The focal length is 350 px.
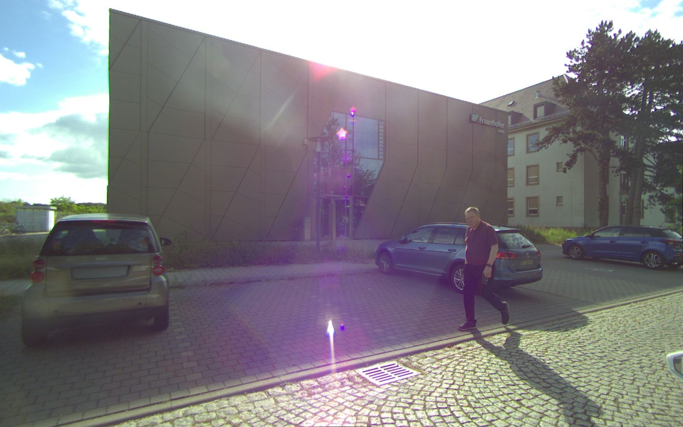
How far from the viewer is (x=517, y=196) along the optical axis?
4077cm

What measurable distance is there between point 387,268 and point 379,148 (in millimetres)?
14045

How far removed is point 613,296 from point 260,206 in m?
15.2

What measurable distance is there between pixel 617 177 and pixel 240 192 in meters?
41.5

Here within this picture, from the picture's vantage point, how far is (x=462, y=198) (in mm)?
26373

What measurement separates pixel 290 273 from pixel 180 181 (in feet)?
34.5

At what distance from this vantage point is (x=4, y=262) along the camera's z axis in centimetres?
806

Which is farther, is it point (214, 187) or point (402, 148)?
point (402, 148)

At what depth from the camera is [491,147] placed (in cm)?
2795

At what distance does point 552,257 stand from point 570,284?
602 centimetres

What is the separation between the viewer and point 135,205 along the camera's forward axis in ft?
51.5

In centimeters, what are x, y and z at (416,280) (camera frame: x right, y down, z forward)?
(182, 156, 877)

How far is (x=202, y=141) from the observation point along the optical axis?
17.1m

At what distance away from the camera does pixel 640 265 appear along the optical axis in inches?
498

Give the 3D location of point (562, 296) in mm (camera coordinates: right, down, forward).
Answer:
(4683, 1651, 7502)

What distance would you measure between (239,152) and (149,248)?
1408 centimetres

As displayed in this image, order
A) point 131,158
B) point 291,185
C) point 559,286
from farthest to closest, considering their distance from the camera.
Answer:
point 291,185 → point 131,158 → point 559,286

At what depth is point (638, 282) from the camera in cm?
926

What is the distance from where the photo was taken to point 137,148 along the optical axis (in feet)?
51.7

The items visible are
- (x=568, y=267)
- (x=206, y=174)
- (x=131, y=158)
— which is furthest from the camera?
(x=206, y=174)

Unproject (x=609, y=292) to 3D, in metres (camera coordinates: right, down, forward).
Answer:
(5.97, 1.66, 7.88)

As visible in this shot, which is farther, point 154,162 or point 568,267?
point 154,162

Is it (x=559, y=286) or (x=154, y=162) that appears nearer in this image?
(x=559, y=286)
